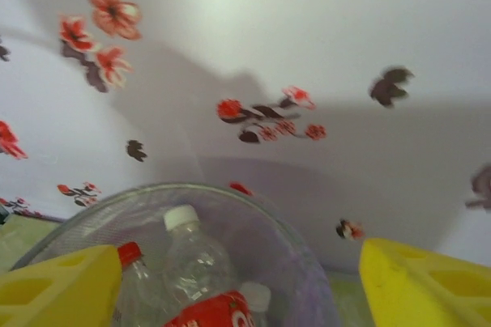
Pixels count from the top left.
If the camera image were accidentally flipped horizontally twice, which side of the gripper would the red cap at 130,252 be on, left or right?
Answer:
left
If this photo were rotated 180 degrees, would the red cap at 130,252 end up right of centre?
Answer:
yes
